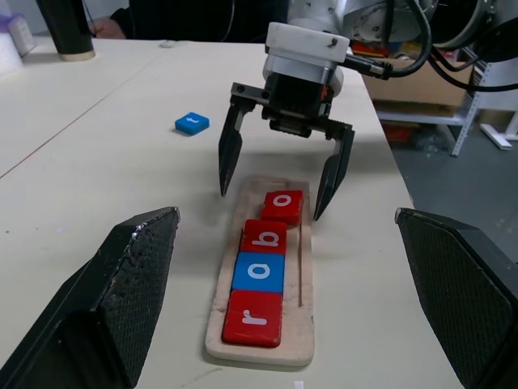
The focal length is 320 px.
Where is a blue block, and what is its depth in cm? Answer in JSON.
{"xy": [260, 271], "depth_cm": 21.8}
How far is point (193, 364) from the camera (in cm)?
18.6
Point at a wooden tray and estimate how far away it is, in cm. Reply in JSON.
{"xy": [295, 350], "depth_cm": 18.6}
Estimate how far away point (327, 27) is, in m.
0.240
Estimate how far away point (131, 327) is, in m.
0.068
